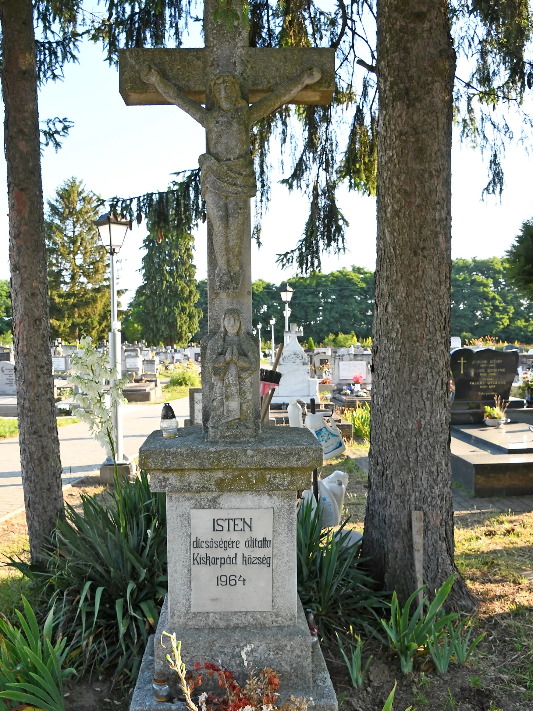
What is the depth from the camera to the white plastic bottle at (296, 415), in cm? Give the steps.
Opposite edges: (293, 398), (296, 427)
Real span across the view: about 37.4 cm
Apparent span = sqrt((296 - 293)^2 + (427 - 398)^2) = 29 px
Focal length: about 610 px
Distance = focal length * real span / apparent span = 610 * 37.4 / 29 = 786.7 cm
